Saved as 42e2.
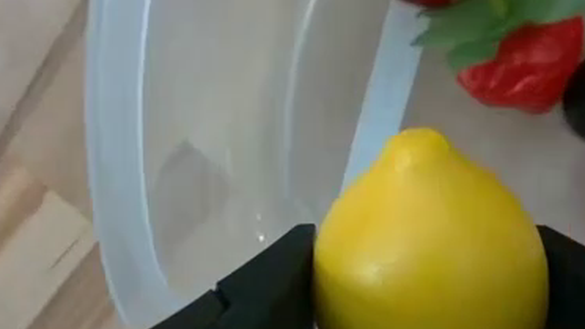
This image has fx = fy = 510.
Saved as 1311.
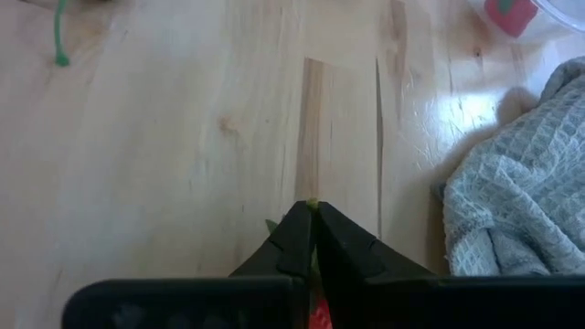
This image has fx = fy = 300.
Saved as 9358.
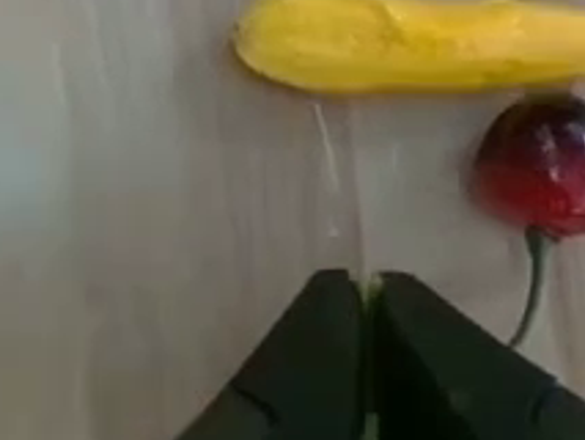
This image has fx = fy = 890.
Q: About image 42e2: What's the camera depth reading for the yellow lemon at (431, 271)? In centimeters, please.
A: I'd estimate 7.5 cm.
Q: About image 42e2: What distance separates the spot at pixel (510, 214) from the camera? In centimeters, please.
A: 8.1 cm from the camera.
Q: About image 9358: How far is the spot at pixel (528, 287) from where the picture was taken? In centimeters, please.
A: About 14.9 cm.
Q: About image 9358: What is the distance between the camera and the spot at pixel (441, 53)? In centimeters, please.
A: 13.7 cm, roughly.
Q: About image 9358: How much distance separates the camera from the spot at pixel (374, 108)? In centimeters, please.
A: Close to 14.4 cm.
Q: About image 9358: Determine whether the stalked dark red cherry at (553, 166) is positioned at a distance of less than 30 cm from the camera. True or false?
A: true
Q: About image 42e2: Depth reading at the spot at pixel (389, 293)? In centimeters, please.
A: Close to 7.7 cm.
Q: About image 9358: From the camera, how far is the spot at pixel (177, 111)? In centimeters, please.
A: Depth: 13.8 cm.
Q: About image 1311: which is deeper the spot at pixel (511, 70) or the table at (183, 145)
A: I think the spot at pixel (511, 70).
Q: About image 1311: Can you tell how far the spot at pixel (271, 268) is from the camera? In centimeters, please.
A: The depth is 6.1 cm.
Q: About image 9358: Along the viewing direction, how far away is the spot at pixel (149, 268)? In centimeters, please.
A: 13.6 cm or so.
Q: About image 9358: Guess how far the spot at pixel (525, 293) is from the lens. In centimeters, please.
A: About 14.9 cm from the camera.
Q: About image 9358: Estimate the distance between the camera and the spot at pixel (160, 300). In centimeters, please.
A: Looks like 13.6 cm.
